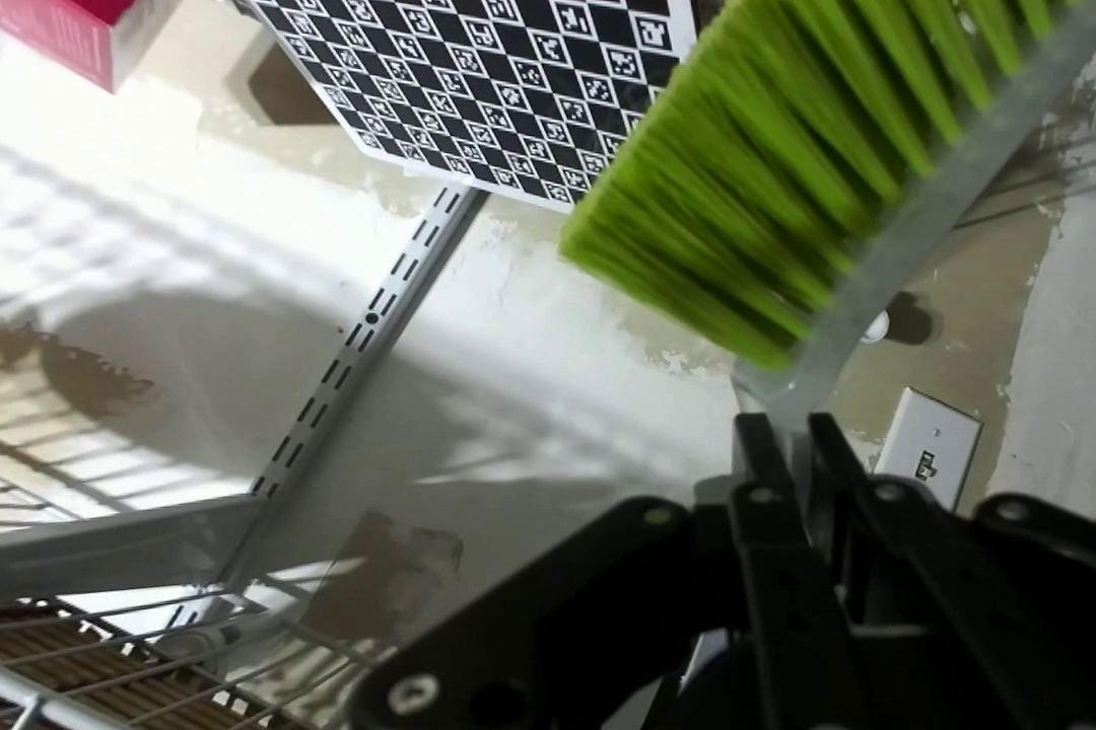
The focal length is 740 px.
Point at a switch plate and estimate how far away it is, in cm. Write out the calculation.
Position in the image: (931, 439)
Endpoints: (888, 433), (968, 463)
Span in the image = √((968 - 888)² + (463 - 433)²) = 85 px
True span ≈ 6.8 cm
Depth = focal length × true span / span in the image = 740 × 6.8 / 85 = 59.2 cm
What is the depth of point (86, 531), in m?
0.347
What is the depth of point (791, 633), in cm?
8.7
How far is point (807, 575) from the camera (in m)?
0.097
